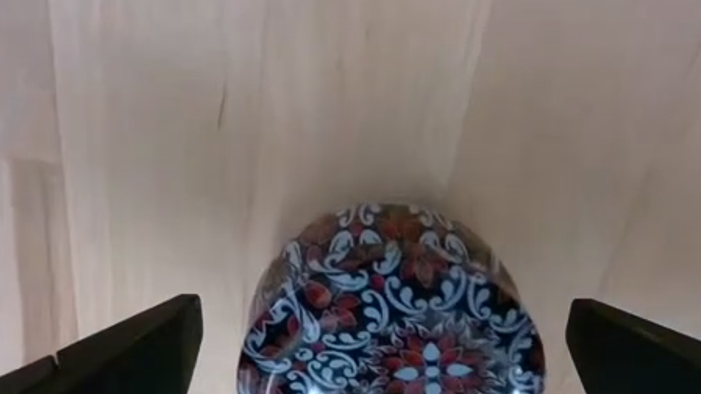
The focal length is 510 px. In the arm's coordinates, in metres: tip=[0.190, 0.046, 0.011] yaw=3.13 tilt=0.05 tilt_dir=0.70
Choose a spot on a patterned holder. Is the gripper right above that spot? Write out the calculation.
Patterned holder: pixel (391, 366)
Where the gripper would land: (382, 318)
Gap right in the image ≈ 0.001 m
Gap up in the image ≈ -0.002 m
Image right, in the arm's axes = (cos(yaw), sin(yaw)) = (cos(3.13), sin(3.13)) = (-1.000, 0.012)
Image up, in the arm's axes = (-sin(yaw), cos(yaw)) = (-0.012, -1.000)
Move = gap right × image right + gap up × image up = 0.001 × (-1.000, 0.012) + (-0.002) × (-0.012, -1.000) = (-0.001, 0.002) m
Goal = tip + move = (0.190, 0.046) + (-0.001, 0.002) = (0.189, 0.048) m
Length of the move = √((-0.001)² + 0.002²) = 0.002 m
Lined up (within 0.02 m)? 0.002 < 0.02, so yes
